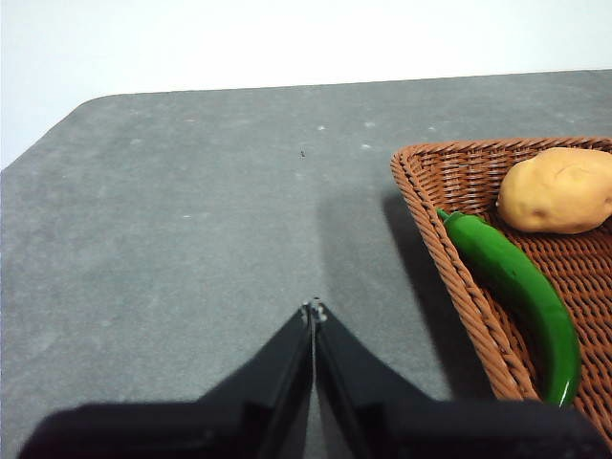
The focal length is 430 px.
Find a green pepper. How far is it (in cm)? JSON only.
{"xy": [519, 286], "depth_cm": 25.8}
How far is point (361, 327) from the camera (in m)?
0.283
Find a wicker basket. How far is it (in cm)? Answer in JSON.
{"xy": [451, 176], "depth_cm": 37.3}
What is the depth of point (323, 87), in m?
0.721
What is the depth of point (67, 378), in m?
0.257
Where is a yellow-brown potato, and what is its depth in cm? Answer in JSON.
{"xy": [557, 191], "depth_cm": 30.3}
